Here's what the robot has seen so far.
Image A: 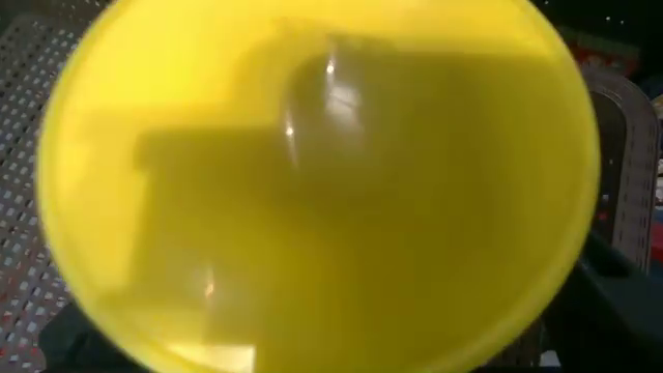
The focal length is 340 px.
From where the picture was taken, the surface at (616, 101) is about eighteen centimetres away.
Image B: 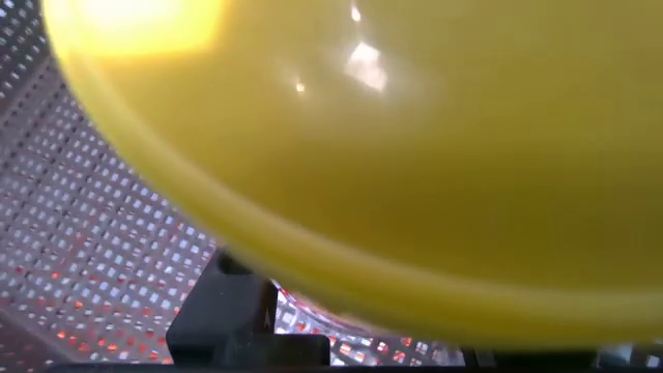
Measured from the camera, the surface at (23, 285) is twenty-five centimetres away.
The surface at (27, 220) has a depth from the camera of twenty-six centimetres.
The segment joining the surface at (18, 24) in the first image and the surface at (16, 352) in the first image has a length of twenty-six centimetres.
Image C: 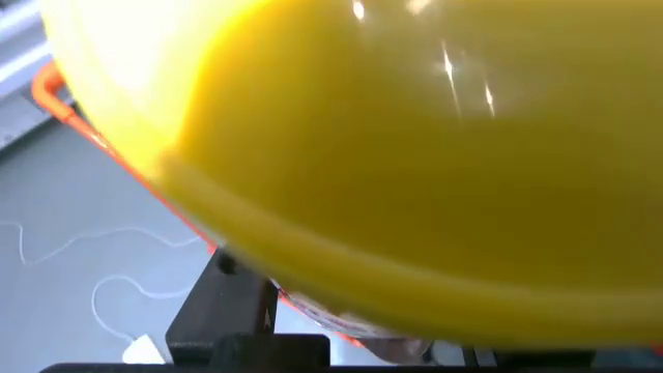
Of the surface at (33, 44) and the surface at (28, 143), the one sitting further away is the surface at (28, 143).
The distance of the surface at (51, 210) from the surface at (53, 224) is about six centimetres.
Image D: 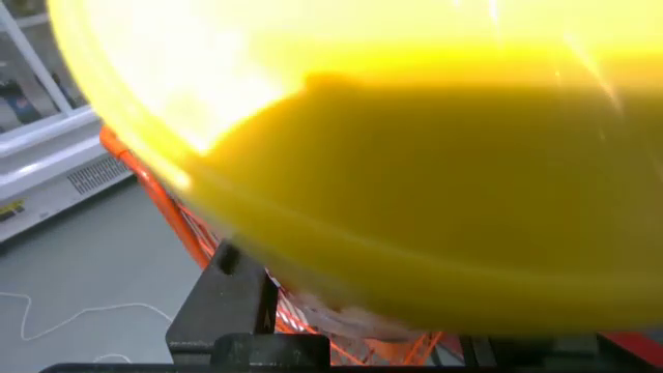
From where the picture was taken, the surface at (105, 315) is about one hundred twenty centimetres away.
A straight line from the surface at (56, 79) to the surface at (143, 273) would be eighty centimetres long.
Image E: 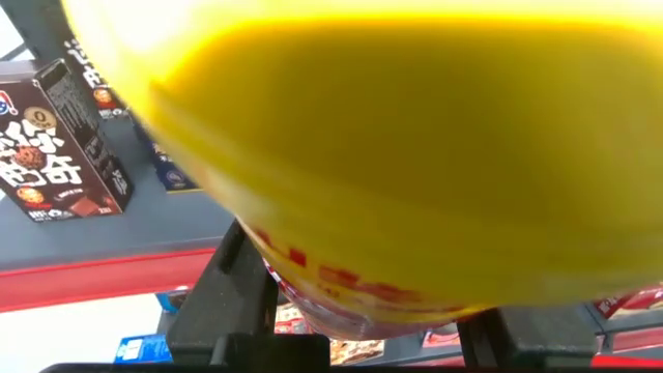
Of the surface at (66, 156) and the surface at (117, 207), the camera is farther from the surface at (117, 207).
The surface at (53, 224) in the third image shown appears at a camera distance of one hundred twenty-two centimetres.
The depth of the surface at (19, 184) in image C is one hundred twenty-nine centimetres.
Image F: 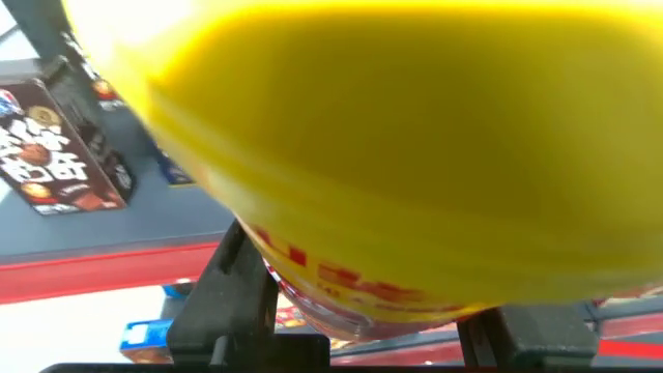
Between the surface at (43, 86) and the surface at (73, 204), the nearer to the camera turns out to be the surface at (43, 86).
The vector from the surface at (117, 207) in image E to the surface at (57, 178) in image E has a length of five centimetres.
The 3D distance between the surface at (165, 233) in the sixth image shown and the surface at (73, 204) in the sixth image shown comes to ten centimetres.
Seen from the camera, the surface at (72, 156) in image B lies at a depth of twenty-seven centimetres.
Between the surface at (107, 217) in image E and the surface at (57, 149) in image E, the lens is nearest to the surface at (57, 149) in image E.
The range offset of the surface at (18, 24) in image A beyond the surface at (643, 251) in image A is twelve centimetres.
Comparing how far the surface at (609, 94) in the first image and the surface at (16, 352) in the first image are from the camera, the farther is the surface at (16, 352) in the first image.
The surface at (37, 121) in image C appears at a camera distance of one hundred thirty-two centimetres.
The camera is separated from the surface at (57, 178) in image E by thirty centimetres.
